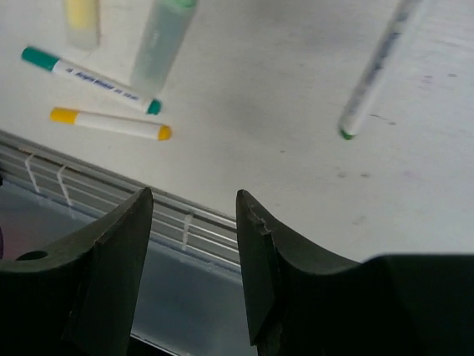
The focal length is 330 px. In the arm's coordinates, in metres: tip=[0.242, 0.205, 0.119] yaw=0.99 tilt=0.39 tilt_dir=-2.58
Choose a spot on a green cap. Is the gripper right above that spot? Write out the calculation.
Green cap: at (32, 54)
Where the gripper would land: (254, 87)
Error right in the picture ~ -0.184 m
Error up in the picture ~ -0.001 m
Picture right, in the arm's axes = (cos(yaw), sin(yaw)) = (cos(0.99), sin(0.99)) = (0.549, 0.836)
Picture up, in the arm's axes = (-sin(yaw), cos(yaw)) = (-0.836, 0.549)
Move = error right * picture right + error up * picture up = -0.184 * (0.549, 0.836) + (-0.001) * (-0.836, 0.549) = (-0.100, -0.154) m
Target = tip + move = (0.242, 0.205) + (-0.100, -0.154) = (0.142, 0.051) m
Distance to move = sqrt((-0.100)**2 + (-0.154)**2) = 0.184 m
Lined up (within 0.02 m)? 0.184 >= 0.02, so no
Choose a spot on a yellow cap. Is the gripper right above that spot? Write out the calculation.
Yellow cap: at (63, 115)
Where the gripper would land: (254, 87)
Error right in the picture ~ -0.175 m
Error up in the picture ~ -0.060 m
Picture right, in the arm's axes = (cos(yaw), sin(yaw)) = (cos(0.99), sin(0.99)) = (0.549, 0.836)
Picture up, in the arm's axes = (-sin(yaw), cos(yaw)) = (-0.836, 0.549)
Move = error right * picture right + error up * picture up = -0.175 * (0.549, 0.836) + (-0.060) * (-0.836, 0.549) = (-0.046, -0.179) m
Target = tip + move = (0.242, 0.205) + (-0.046, -0.179) = (0.196, 0.026) m
Distance to move = sqrt((-0.046)**2 + (-0.179)**2) = 0.185 m
Lined up (within 0.02 m)? 0.185 >= 0.02, so no
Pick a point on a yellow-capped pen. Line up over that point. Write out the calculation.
Yellow-capped pen: at (146, 129)
Where the gripper would land: (254, 87)
Error right in the picture ~ -0.086 m
Error up in the picture ~ -0.054 m
Picture right, in the arm's axes = (cos(yaw), sin(yaw)) = (cos(0.99), sin(0.99)) = (0.549, 0.836)
Picture up, in the arm's axes = (-sin(yaw), cos(yaw)) = (-0.836, 0.549)
Move = error right * picture right + error up * picture up = -0.086 * (0.549, 0.836) + (-0.054) * (-0.836, 0.549) = (-0.002, -0.102) m
Target = tip + move = (0.242, 0.205) + (-0.002, -0.102) = (0.240, 0.103) m
Distance to move = sqrt((-0.002)**2 + (-0.102)**2) = 0.102 m
Lined up to begin with (within 0.02 m)? 0.102 >= 0.02, so no
